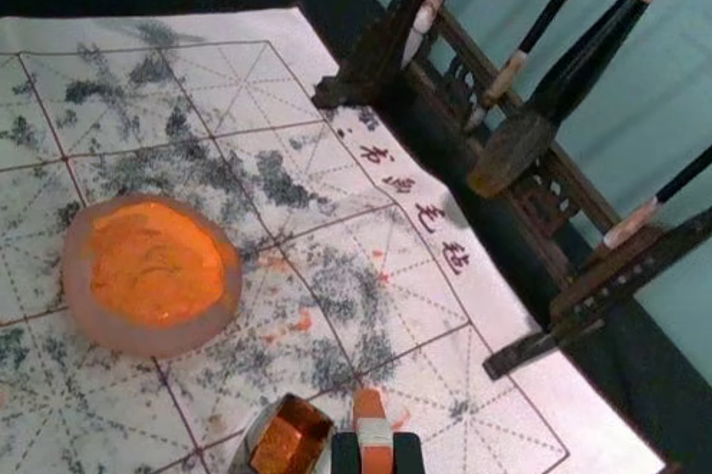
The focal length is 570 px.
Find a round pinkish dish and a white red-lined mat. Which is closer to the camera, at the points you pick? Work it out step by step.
Round pinkish dish: at (138, 338), depth: about 28.4 cm
White red-lined mat: at (610, 464), depth: about 34.4 cm
Depths: 28.4 < 34.4
Closer to the camera: round pinkish dish
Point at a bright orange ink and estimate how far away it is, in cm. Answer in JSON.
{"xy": [150, 265], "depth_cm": 30.7}
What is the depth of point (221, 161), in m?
0.388
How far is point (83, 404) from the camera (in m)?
0.269
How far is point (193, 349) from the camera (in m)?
0.299
